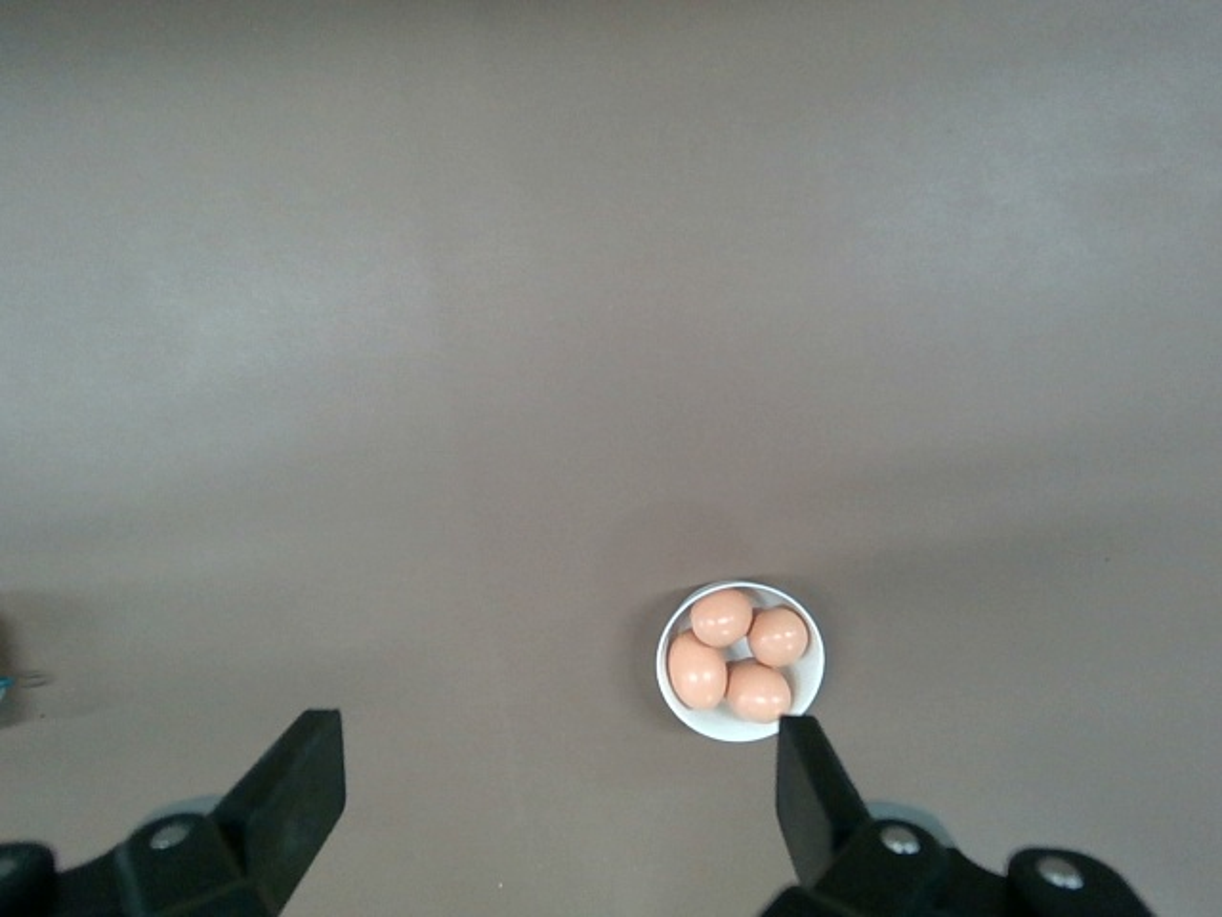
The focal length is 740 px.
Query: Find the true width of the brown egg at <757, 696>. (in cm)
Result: 4.2 cm
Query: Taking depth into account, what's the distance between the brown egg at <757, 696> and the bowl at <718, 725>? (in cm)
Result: 3.8 cm
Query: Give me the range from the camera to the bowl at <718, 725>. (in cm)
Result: 52.9 cm
